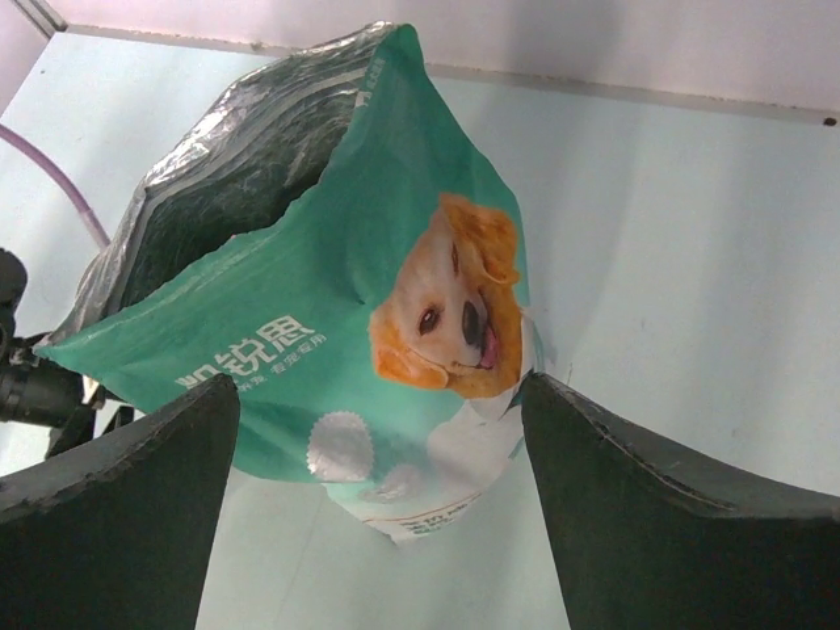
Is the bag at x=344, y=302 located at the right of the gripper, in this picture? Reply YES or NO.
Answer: NO
